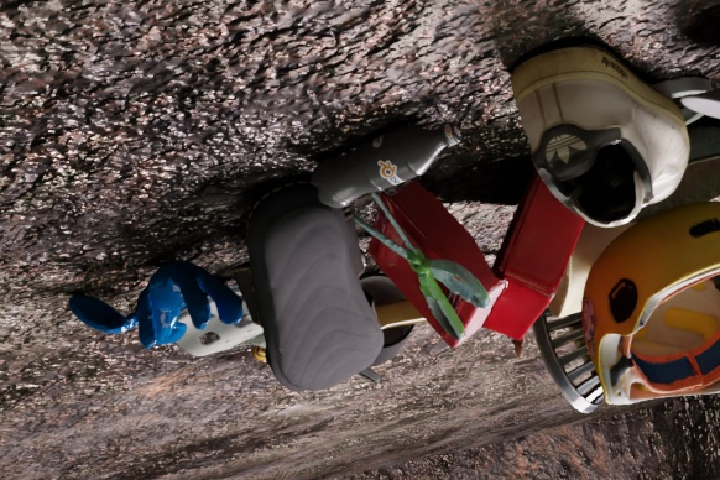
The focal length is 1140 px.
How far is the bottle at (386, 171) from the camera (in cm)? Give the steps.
Opposite edges: (317, 196), (458, 133)
Real size parallel to the image plane ≈ 10.8 cm
Size in the image = √((458 - 317)² + (196 - 133)²) = 154 px
Distance from the camera = focal length · real size / size in the image = 1140 · 10.8 / 154 = 79.9 cm
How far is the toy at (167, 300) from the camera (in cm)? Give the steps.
Opposite edges: (88, 326), (224, 282)
Real size parallel to the image plane ≈ 11.7 cm
Size in the image = √((224 - 88)² + (326 - 282)²) = 143 px
Distance from the camera = focal length · real size / size in the image = 1140 · 11.7 / 143 = 93.3 cm
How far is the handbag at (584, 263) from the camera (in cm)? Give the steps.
Opposite edges: (607, 228), (553, 317)
Real size parallel to the image plane ≈ 10.8 cm
Size in the image = √((607 - 553)² + (317 - 228)²) = 104 px
Distance from the camera = focal length · real size / size in the image = 1140 · 10.8 / 104 = 118.4 cm
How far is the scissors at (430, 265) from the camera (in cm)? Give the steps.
Opposite edges: (356, 217), (456, 345)
Real size parallel to the image plane ≈ 12.7 cm
Size in the image = √((456 - 356)² + (345 - 217)²) = 162 px
Distance from the camera = focal length · real size / size in the image = 1140 · 12.7 / 162 = 89.4 cm
